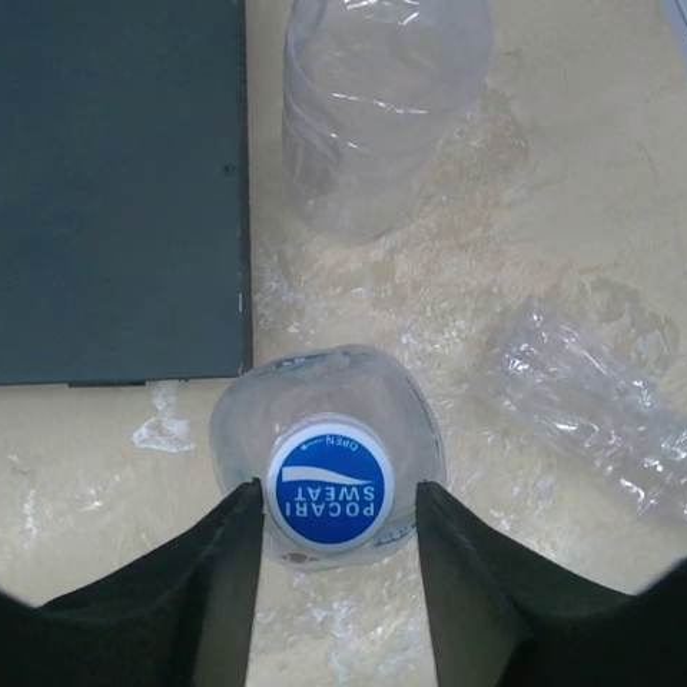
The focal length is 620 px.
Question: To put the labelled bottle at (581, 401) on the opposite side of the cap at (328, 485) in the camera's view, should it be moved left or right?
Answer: Left

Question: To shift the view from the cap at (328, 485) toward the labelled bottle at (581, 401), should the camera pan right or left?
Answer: Right

